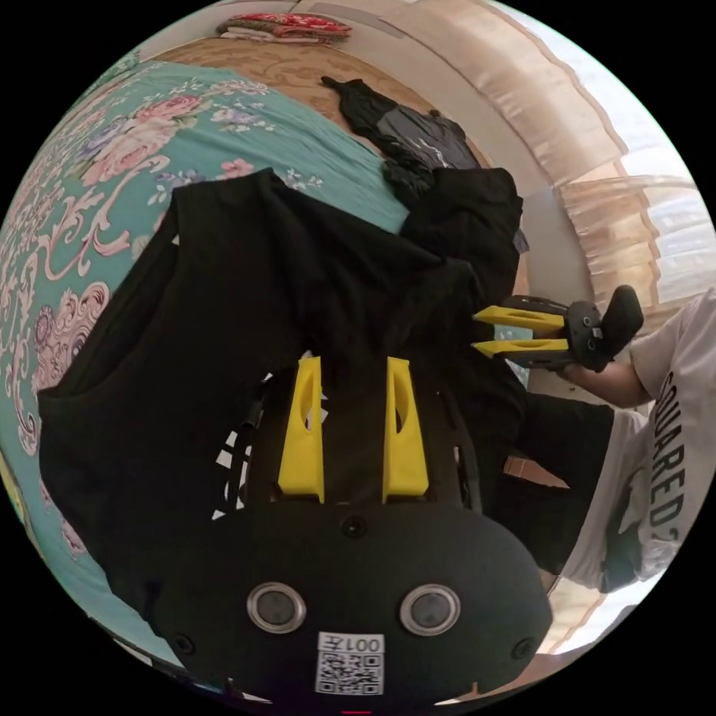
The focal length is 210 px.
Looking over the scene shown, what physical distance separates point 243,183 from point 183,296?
0.14 metres

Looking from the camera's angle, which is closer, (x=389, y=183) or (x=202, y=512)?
(x=202, y=512)

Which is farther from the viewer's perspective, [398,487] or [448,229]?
[448,229]

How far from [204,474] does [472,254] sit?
1.467 feet

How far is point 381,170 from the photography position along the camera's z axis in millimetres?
292

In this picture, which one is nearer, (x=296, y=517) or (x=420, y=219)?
(x=296, y=517)

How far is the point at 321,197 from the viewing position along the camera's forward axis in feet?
0.76

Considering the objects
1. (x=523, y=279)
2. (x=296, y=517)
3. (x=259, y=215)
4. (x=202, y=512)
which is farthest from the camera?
(x=523, y=279)

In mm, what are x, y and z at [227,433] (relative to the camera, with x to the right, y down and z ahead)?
(-109, 62, 152)

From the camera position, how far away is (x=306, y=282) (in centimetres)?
18.8

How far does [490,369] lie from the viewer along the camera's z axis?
0.32 metres

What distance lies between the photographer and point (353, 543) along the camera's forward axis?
0.04 metres

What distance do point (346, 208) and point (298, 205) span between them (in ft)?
0.31

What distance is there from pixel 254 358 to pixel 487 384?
0.33m

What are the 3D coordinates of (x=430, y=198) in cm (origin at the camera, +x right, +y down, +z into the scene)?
(12.4, -27.4, 29.6)

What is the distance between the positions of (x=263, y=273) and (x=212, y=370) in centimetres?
9.8

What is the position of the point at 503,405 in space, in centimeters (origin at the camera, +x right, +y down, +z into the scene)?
(25.9, 8.3, 32.3)

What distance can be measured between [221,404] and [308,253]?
157mm

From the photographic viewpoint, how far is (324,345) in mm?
195

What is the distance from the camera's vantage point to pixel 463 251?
27.6 cm

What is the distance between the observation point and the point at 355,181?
26.3 cm

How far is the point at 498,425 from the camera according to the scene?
313mm

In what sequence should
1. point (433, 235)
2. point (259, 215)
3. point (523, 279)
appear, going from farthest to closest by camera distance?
point (523, 279), point (433, 235), point (259, 215)
